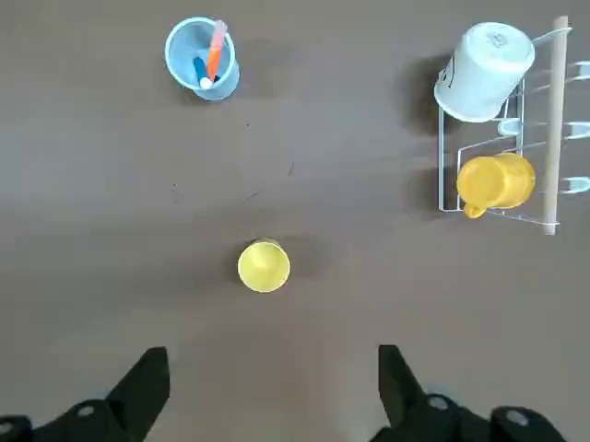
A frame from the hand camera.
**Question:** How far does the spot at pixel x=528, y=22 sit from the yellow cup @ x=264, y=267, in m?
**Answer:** 0.558m

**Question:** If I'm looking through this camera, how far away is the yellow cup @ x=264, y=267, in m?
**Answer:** 0.559m

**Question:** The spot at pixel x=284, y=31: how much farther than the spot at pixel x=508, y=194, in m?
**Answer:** 0.112m

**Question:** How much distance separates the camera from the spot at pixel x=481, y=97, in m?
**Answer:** 0.444m

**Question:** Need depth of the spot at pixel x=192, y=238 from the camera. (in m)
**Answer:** 0.599m

